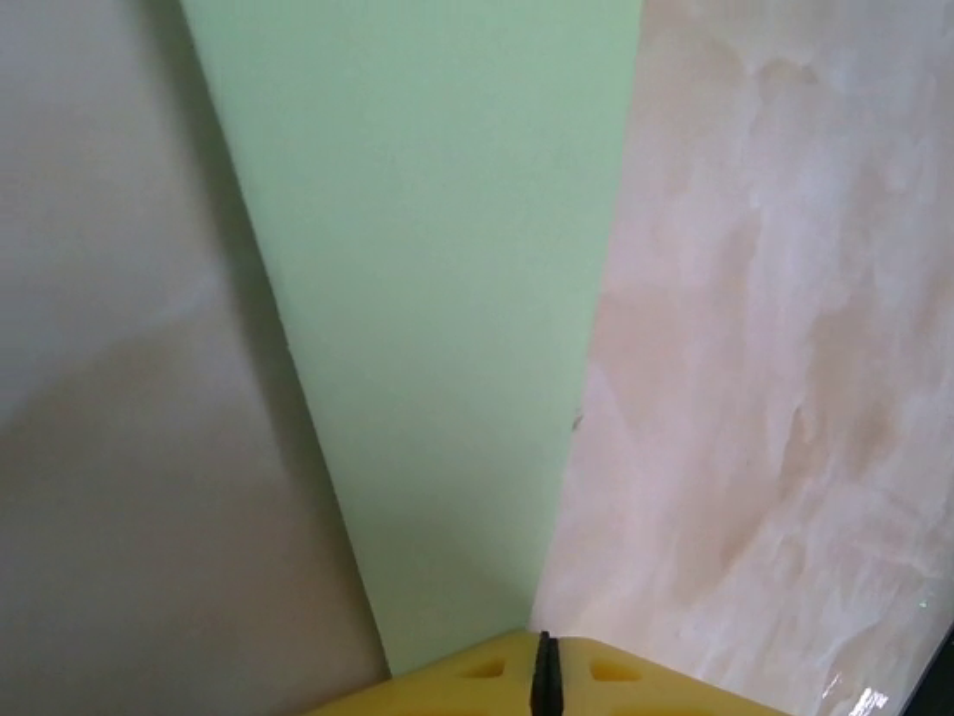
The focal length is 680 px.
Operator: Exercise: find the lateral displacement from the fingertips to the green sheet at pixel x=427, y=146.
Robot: It's 12 millimetres left.
